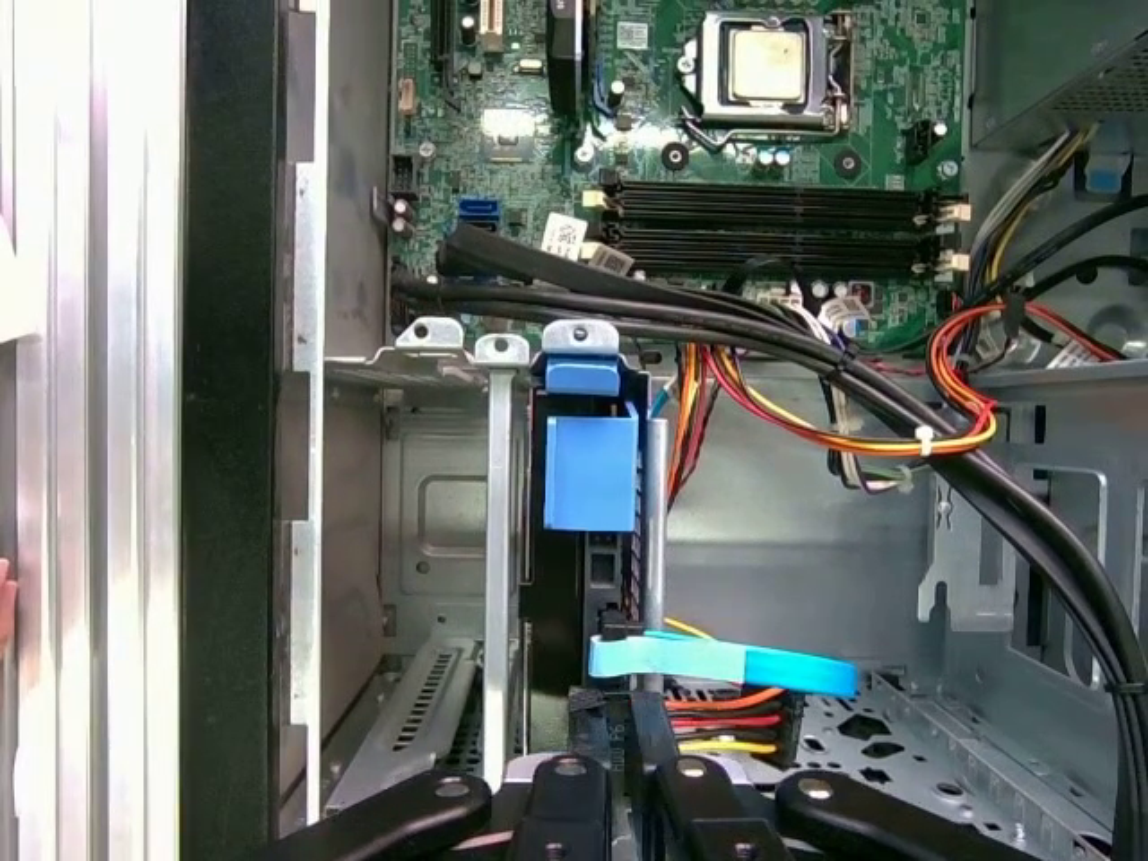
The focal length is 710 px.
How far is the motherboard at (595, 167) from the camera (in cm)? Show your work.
Actual size ≈ 24.5 cm
Opposite edges: (392, 164), (961, 173)
Apparent size = sqrt((961 - 392)^2 + (173 - 164)^2) = 569 px
Distance from the camera = focal length * actual size / apparent size = 710 * 24.5 / 569 = 30.6 cm
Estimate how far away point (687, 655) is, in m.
0.157
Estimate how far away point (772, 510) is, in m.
0.325
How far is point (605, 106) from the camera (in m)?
0.293
